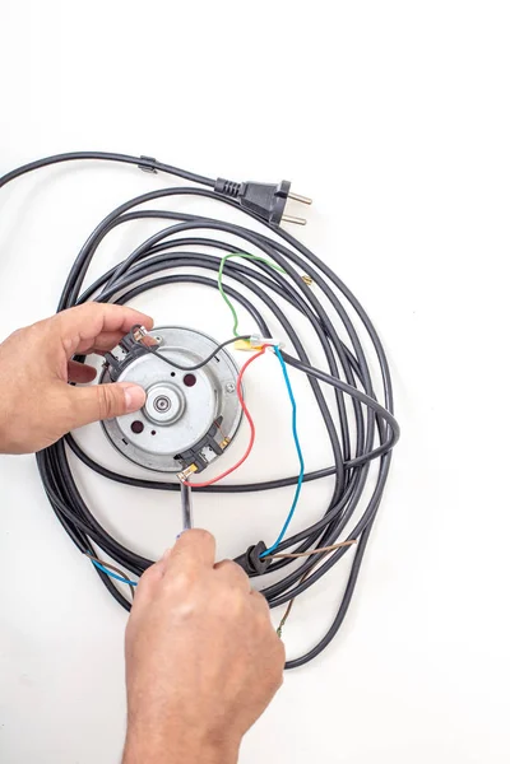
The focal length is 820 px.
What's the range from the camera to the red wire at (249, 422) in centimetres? 72 centimetres from the camera.
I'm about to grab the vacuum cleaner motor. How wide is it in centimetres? It measures about 12 centimetres.
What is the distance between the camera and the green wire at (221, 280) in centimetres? 72 centimetres.
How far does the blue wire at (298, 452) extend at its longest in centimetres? Estimated 18 centimetres.
